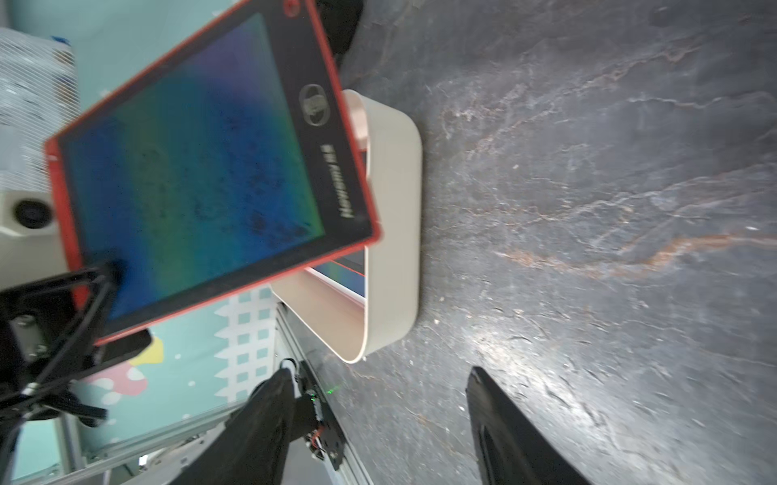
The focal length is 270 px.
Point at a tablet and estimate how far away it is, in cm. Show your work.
Pixel: (209, 184)
Opposite edges: (163, 57), (248, 287)
Size in pixels = sqrt((248 - 163)^2 + (287 - 57)^2) = 245 px
Actual size ≈ 14.0 cm
Distance from the camera = focal length * actual size / size in pixels = 270 * 14.0 / 245 = 15.4 cm
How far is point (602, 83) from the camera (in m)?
0.162
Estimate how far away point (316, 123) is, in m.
0.135
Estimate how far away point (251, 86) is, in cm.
14.6
